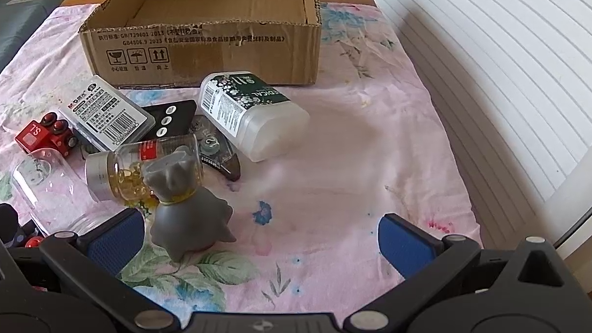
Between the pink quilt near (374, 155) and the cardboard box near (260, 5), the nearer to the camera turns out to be the pink quilt.
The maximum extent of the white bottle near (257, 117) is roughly 9.7 cm.
